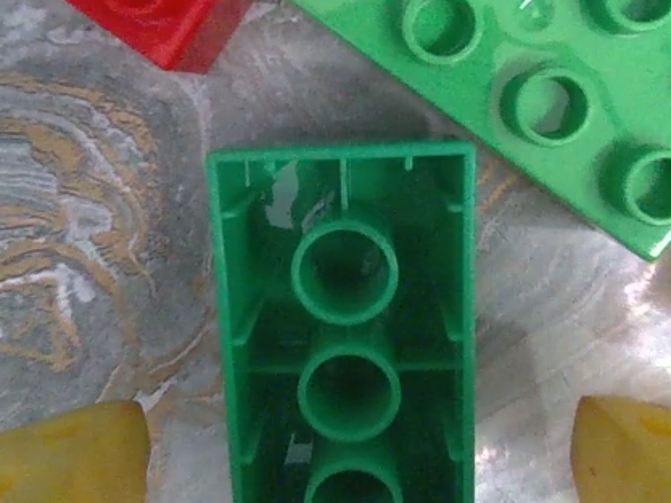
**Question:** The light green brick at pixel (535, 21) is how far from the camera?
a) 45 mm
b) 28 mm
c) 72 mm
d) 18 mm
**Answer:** c

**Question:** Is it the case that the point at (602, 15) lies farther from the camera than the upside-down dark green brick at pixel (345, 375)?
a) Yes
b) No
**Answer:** b

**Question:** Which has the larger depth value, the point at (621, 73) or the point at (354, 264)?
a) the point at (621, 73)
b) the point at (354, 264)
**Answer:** b

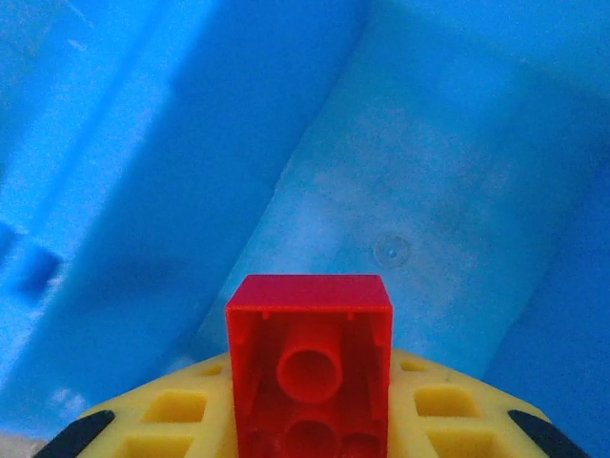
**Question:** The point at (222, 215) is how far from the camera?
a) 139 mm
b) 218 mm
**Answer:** a

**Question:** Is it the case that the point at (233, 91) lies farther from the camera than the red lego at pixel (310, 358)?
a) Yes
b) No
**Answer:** a

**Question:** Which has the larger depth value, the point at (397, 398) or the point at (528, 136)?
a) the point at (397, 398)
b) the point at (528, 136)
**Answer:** b

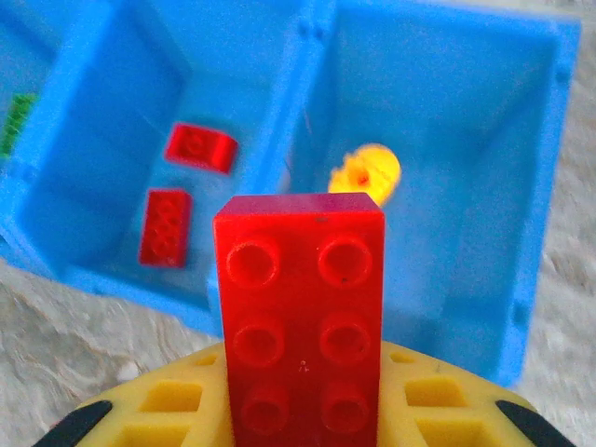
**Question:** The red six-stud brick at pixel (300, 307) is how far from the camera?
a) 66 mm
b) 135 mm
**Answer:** a

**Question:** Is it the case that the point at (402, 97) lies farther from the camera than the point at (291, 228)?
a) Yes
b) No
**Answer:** a

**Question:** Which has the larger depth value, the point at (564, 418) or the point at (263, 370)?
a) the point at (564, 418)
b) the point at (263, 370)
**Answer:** a

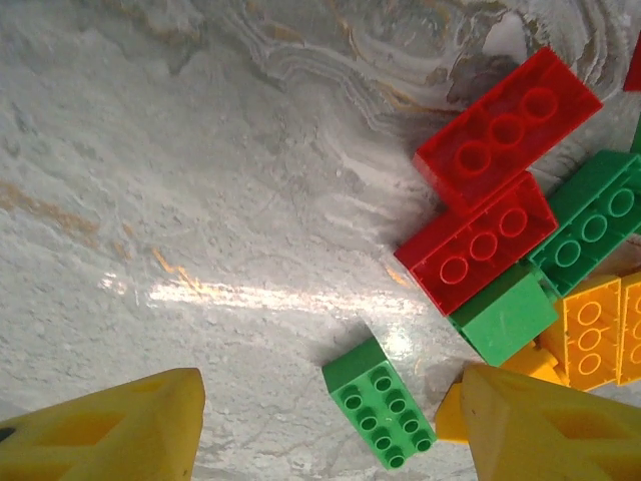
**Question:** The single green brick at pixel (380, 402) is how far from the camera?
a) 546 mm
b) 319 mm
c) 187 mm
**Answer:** c

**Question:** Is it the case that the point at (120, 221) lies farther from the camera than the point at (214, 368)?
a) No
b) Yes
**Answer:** a

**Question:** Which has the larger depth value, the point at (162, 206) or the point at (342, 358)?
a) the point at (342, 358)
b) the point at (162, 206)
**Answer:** a

